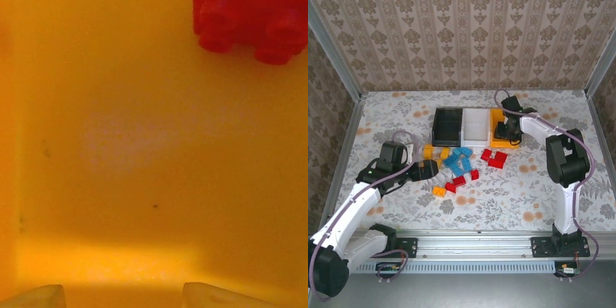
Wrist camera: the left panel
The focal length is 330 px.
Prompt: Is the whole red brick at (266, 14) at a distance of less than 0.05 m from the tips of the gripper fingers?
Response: No.

